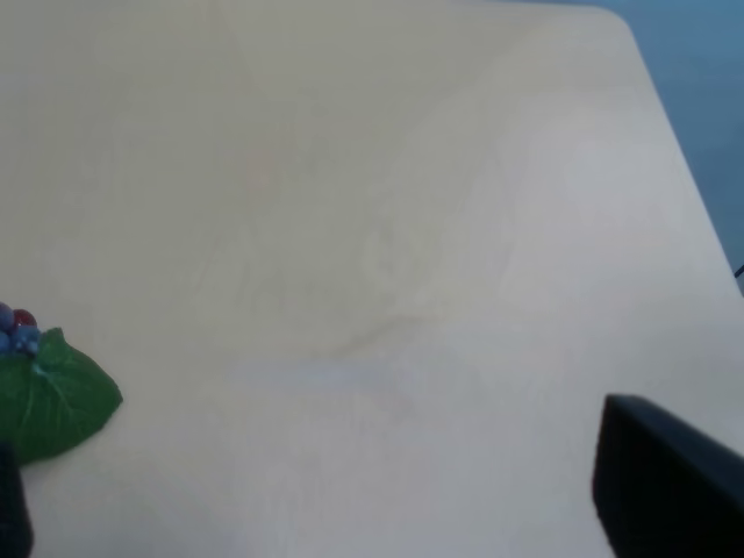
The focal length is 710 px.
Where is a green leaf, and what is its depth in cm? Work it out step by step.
Position in the image: (52, 395)
Edge pixels: (18, 354), (80, 443)
Apparent size = sqrt((80 - 18)^2 + (443 - 354)^2) = 108 px
Physical size ≈ 5.4 cm
Depth = focal length * physical size / apparent size = 710 * 5.4 / 108 = 35.5 cm
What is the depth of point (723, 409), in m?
0.411
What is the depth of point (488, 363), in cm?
41.6
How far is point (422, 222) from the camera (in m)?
0.471
